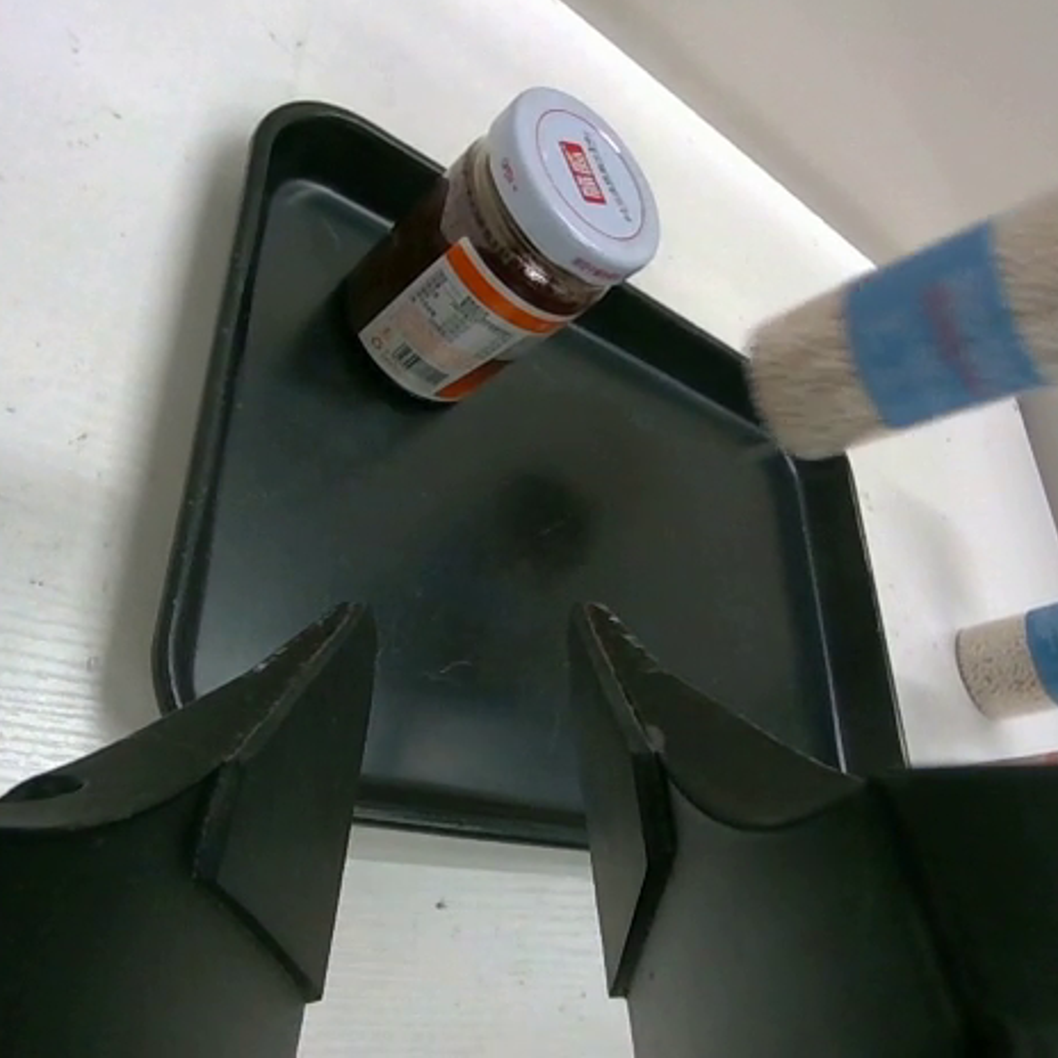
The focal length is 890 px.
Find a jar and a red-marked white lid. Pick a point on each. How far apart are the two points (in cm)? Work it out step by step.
Jar: pixel (541, 220), depth ≈ 24.5 cm
Red-marked white lid: pixel (571, 185), depth ≈ 25.2 cm
Difference across the image ≈ 1.5 cm
Depth difference = 25.2 - 24.5 = 0.7 cm
Total distance = √(difference across the image² + depth difference²) = √(1.5² + 0.7²) = 1.7 cm
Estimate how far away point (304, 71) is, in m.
0.342
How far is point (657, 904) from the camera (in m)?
0.076
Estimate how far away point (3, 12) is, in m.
0.264
